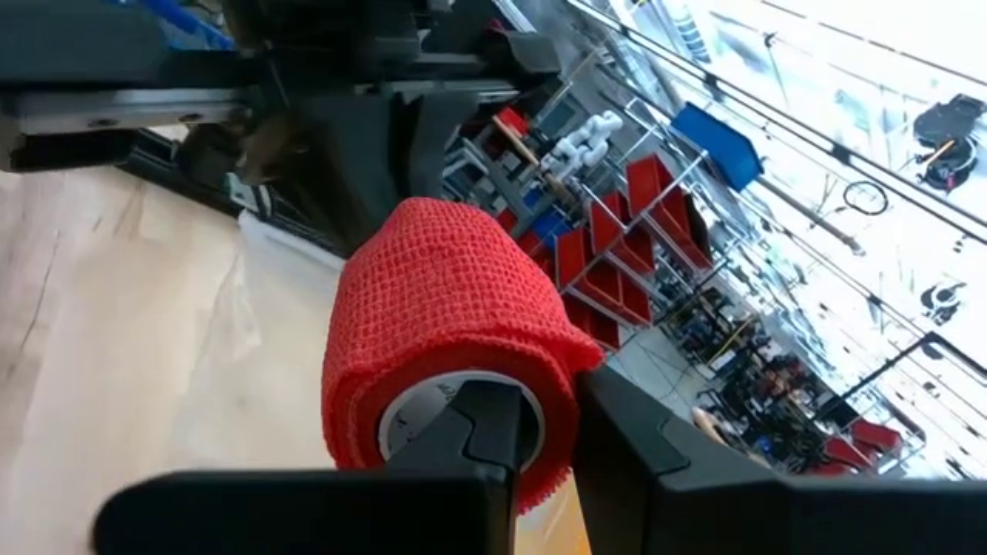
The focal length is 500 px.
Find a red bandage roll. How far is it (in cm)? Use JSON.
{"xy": [448, 310], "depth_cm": 8.6}
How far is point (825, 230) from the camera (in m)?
3.94
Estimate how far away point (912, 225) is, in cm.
362.4
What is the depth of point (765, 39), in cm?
402.9
